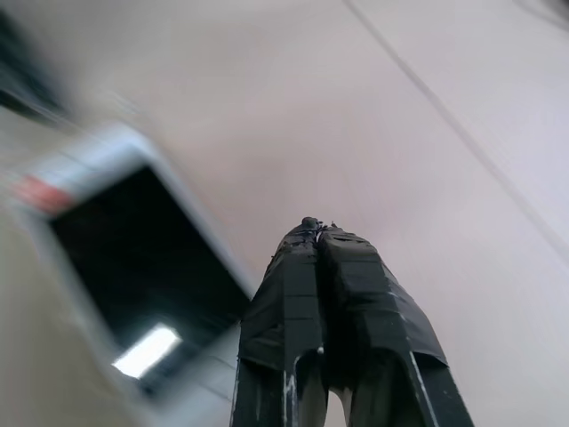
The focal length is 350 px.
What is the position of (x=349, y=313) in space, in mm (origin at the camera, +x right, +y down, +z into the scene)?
(12, 17, 60)

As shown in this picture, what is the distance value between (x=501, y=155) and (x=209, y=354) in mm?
181

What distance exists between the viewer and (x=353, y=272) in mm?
67

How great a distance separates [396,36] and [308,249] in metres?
0.187

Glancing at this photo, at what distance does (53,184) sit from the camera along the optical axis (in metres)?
0.145

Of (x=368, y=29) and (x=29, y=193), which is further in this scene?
(x=368, y=29)

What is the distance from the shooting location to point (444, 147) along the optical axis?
188 mm

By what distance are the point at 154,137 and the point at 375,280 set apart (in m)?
0.133

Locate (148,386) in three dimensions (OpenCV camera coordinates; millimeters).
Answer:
(-47, 62, 124)

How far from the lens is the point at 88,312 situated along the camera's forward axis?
5.13 inches

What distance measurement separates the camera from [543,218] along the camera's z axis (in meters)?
0.179

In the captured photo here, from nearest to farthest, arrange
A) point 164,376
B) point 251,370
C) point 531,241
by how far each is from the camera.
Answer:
point 251,370
point 164,376
point 531,241

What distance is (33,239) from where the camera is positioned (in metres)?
0.137

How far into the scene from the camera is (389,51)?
0.208 meters

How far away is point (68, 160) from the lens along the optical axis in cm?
14.9

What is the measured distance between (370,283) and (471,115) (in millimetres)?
176

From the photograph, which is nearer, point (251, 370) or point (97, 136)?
point (251, 370)

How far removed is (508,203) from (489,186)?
0.013 metres

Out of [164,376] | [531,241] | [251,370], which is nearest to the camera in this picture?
[251,370]

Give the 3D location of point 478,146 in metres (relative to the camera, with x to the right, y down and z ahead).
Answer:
(0.109, -0.037, 0.190)

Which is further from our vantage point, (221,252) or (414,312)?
(221,252)

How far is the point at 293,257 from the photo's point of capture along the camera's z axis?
0.074 meters
